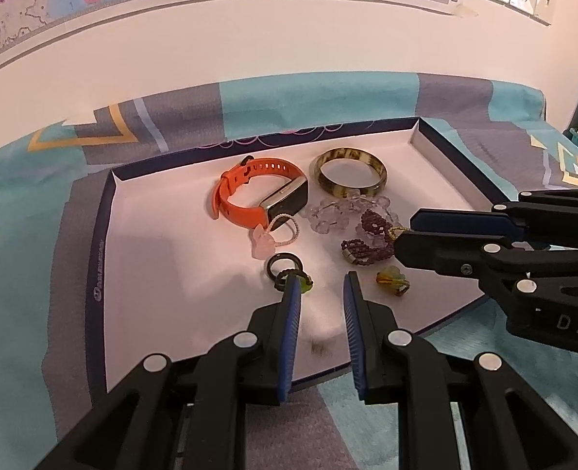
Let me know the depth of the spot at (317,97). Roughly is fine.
Approx. 309 millimetres.
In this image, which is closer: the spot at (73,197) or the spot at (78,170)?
The spot at (73,197).
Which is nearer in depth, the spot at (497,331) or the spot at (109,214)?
The spot at (497,331).
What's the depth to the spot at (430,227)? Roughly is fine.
Approx. 143 millimetres.
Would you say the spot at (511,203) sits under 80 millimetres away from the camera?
Nope.
